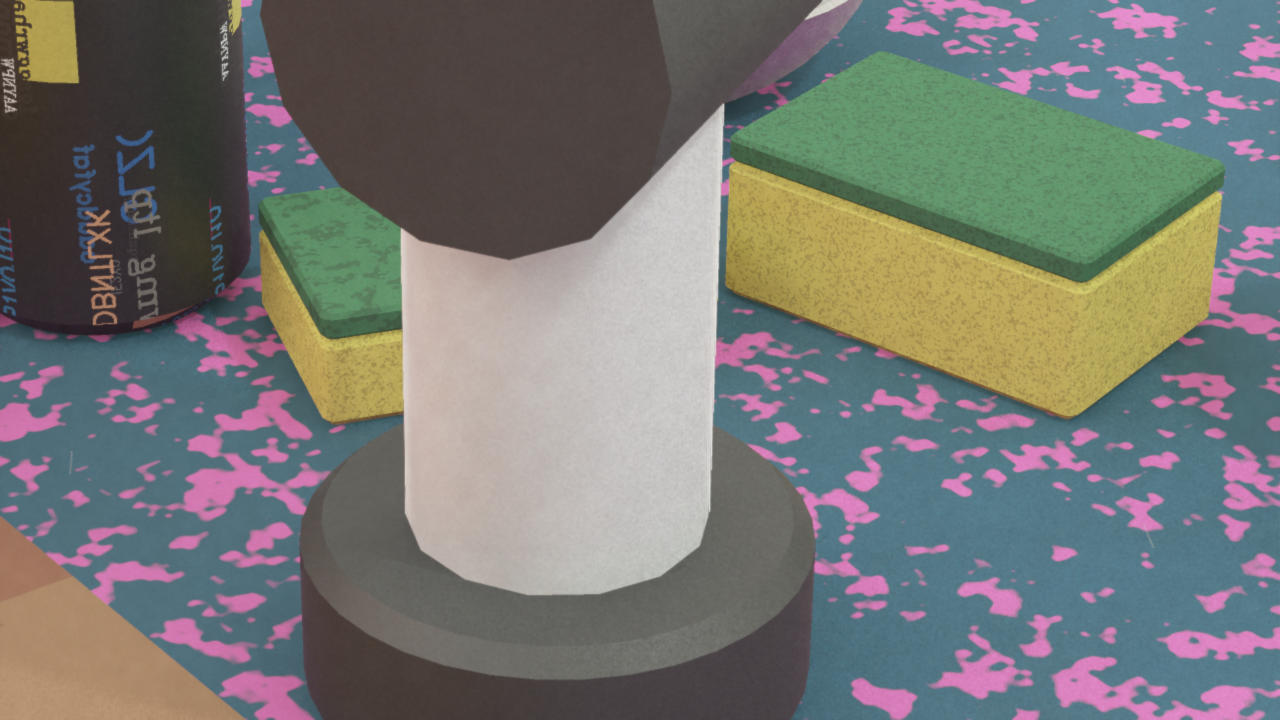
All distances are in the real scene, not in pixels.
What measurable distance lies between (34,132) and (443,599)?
0.567 feet

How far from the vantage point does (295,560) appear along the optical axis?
2.160 feet

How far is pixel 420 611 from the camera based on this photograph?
582mm

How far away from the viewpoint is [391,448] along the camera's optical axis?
0.628 m

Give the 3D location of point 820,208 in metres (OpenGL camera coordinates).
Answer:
(0.038, 0.032, -0.727)

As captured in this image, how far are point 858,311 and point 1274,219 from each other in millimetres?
118

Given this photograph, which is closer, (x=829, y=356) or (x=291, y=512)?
(x=291, y=512)

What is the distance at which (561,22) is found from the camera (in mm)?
517

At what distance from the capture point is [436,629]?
1.895ft

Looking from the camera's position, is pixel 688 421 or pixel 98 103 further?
pixel 98 103

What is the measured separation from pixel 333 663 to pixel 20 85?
0.166 m

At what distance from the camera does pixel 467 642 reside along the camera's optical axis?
575 mm

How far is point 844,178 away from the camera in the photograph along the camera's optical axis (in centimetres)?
72.0

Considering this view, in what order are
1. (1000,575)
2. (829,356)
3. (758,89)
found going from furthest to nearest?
(758,89) → (829,356) → (1000,575)

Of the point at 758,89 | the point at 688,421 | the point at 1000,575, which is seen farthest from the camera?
the point at 758,89

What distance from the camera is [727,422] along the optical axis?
706 millimetres

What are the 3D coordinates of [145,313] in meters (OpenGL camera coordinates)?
(-0.105, 0.010, -0.726)

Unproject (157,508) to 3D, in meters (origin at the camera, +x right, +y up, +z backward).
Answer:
(-0.095, -0.029, -0.673)

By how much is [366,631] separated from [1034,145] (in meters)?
0.220

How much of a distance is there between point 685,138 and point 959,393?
19.8 cm

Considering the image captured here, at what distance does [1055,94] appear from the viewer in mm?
847

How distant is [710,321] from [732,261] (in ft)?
0.544

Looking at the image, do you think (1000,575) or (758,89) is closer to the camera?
(1000,575)
